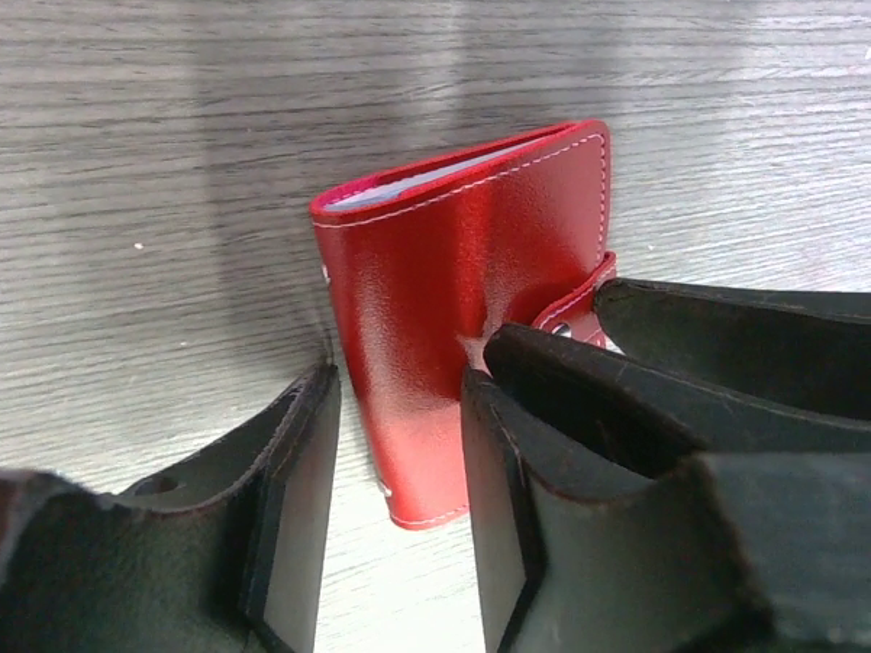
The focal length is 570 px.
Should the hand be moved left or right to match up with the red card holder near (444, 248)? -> Should be right.
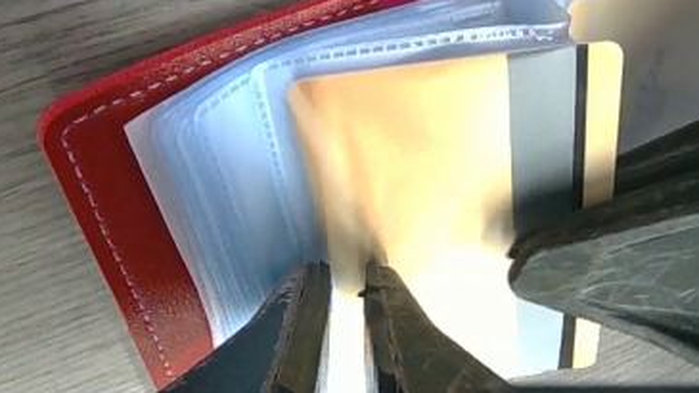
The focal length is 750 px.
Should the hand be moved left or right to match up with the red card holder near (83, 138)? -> Should be left.
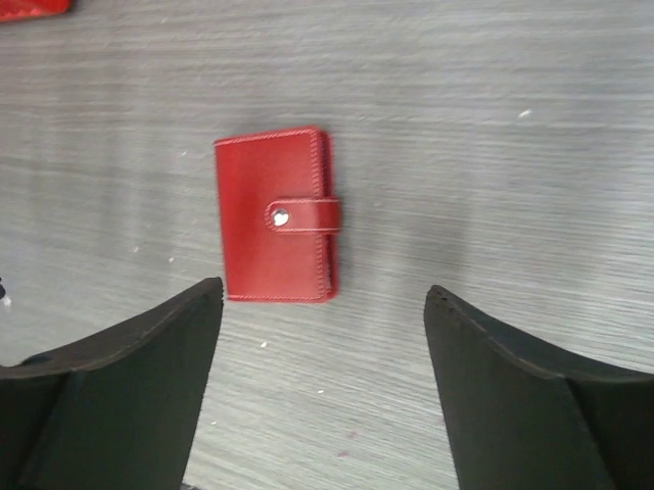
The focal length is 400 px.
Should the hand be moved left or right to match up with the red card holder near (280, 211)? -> Should be left.
